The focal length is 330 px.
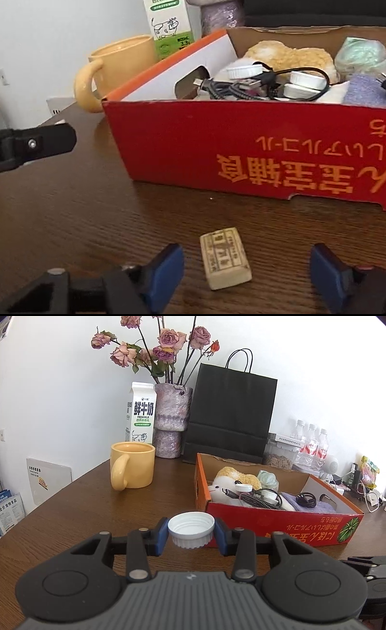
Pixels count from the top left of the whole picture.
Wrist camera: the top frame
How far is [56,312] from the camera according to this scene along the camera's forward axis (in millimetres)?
68

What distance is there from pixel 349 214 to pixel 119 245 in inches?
5.72

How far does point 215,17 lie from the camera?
569 mm

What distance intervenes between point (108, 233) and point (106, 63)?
0.837 ft

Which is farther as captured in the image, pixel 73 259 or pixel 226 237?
pixel 73 259

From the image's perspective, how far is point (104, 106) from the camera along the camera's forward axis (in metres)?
0.23

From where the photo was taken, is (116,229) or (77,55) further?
(77,55)

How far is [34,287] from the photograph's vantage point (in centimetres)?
7.9

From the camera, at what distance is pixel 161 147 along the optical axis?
22.7cm

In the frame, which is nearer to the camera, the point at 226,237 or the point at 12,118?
the point at 226,237

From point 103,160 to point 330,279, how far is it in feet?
0.86

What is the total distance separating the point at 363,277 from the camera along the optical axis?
82mm

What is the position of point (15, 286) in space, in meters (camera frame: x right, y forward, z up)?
(-0.127, 0.194, -0.086)

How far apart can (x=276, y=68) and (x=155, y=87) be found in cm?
11.7

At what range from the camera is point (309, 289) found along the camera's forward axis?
5.75 inches

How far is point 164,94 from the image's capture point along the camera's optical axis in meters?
0.29

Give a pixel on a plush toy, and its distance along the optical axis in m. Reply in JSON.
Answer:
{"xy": [291, 56], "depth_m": 0.303}

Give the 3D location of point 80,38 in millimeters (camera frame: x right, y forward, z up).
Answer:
(-363, 961, 370)
